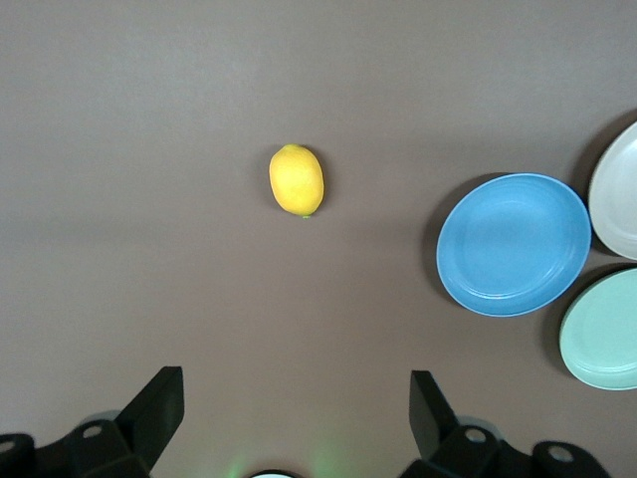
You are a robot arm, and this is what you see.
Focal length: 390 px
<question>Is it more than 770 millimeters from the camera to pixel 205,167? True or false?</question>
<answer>False</answer>
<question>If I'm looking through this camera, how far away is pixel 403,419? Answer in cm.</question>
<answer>62.0 centimeters</answer>
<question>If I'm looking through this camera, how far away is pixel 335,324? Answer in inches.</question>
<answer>22.3 inches</answer>
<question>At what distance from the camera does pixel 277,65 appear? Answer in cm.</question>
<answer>45.6 centimeters</answer>
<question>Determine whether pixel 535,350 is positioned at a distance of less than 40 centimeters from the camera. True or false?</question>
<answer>False</answer>
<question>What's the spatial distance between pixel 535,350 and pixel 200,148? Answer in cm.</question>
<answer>55.8 centimeters</answer>
